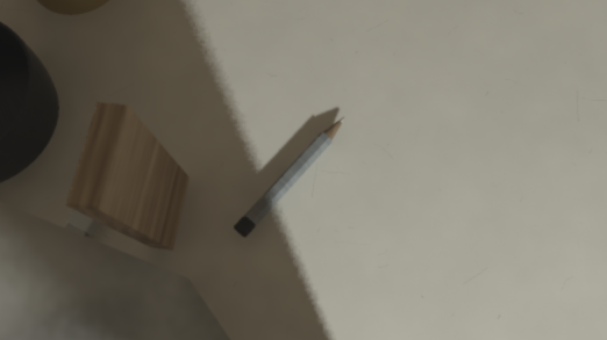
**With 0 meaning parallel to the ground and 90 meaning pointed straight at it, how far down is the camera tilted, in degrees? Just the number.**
70

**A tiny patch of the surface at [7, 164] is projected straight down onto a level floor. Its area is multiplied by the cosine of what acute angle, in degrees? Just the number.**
83

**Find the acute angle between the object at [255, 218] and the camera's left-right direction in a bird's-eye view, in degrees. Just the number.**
49

